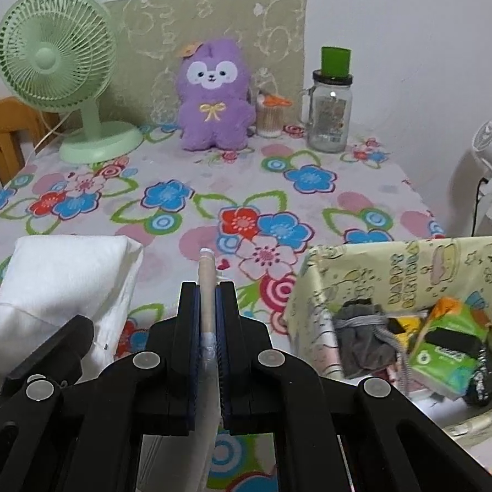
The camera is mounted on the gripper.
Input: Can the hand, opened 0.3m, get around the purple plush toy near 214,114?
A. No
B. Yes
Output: B
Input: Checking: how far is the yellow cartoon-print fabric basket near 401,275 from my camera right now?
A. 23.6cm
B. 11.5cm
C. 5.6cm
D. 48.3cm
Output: A
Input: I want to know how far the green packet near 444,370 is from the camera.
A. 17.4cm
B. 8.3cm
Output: A
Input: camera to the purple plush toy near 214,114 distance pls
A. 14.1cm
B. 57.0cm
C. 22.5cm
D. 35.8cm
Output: B
